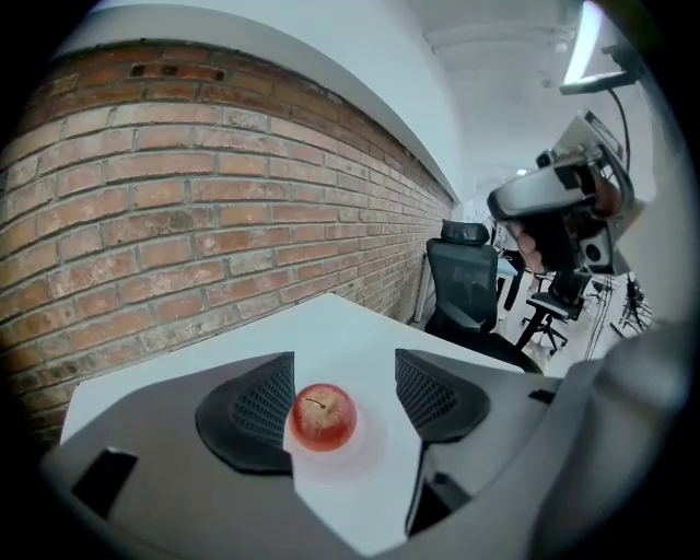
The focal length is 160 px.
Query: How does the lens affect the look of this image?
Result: Strong fisheye distortion with dark corners.
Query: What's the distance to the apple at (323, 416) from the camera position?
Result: 13.4 cm
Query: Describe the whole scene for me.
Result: A gripper with black textured pads reaches over a white surface where a piece of red fruit sits between its fingers. A brick wall runs along the left, and black office chairs stand in the bright room on the right. Another handheld device is visible at the upper right, with fingers showing around it.
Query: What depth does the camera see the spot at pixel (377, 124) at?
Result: 56.9 cm
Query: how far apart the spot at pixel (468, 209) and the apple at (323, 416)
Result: 345.7 cm
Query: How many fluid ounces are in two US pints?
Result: Two US pints equal 32 US fluid ounces.
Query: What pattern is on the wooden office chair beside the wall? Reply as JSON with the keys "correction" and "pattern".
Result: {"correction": "The office chair beside the wall is not wooden; it is black with a mesh-like back.", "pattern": null}
